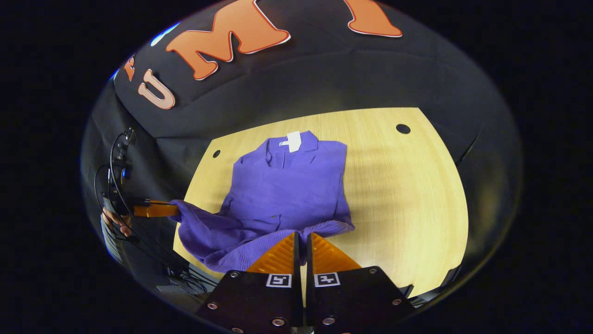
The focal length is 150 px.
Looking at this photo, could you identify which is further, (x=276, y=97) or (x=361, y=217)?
(x=276, y=97)

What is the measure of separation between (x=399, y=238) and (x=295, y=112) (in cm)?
61.0

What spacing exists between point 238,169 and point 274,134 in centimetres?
22.5

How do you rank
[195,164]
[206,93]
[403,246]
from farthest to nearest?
[195,164], [206,93], [403,246]

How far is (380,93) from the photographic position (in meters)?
0.409

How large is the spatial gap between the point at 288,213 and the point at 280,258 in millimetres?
280

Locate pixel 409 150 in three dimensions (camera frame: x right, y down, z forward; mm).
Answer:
(344, -74, 360)

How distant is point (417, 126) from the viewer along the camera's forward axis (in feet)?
1.276

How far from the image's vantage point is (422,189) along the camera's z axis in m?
0.284

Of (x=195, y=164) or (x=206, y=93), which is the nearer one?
(x=206, y=93)

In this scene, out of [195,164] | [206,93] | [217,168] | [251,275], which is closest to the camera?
[251,275]

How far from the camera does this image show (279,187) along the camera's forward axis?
1.435 feet

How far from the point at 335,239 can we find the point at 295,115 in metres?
0.547

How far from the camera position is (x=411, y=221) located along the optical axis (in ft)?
0.842

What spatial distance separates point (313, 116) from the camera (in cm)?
59.9

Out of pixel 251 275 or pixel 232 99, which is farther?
pixel 232 99

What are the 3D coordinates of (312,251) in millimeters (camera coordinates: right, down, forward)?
(13, 74, 105)

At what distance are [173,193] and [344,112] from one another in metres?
1.390

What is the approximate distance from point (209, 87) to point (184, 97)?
15.9cm

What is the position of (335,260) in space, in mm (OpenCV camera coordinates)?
(28, 75, 91)

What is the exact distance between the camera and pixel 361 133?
459 mm

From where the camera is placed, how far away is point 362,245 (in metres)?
0.273

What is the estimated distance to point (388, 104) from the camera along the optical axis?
1.485ft
